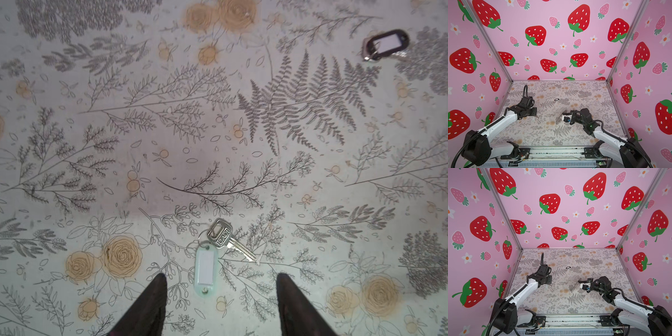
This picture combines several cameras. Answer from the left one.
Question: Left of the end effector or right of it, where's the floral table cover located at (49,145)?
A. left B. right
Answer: A

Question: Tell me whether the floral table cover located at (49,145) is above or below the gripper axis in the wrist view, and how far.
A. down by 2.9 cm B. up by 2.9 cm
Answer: B

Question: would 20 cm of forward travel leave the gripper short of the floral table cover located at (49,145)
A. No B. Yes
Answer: A

